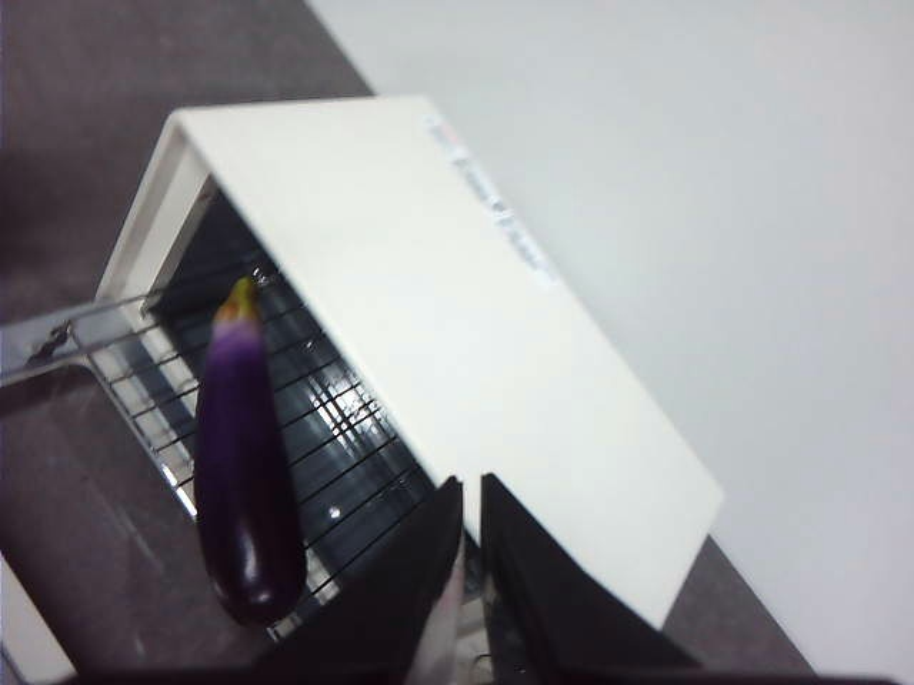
Input: What is the length of the eggplant at its widest or tallest, whichever is longer?
Output: 16.5 cm
Input: Give me the depth of the eggplant.
Output: 33.3 cm
